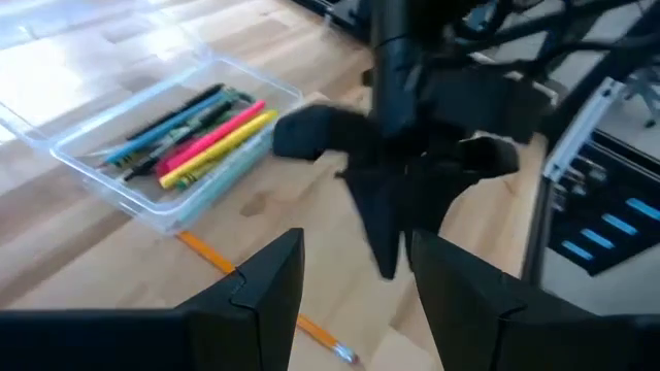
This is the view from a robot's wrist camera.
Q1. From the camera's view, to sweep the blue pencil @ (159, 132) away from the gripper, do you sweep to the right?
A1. no

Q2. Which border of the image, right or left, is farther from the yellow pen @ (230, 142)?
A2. right

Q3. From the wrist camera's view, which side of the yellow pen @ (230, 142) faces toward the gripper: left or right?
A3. right

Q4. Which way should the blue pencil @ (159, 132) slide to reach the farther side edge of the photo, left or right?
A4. right

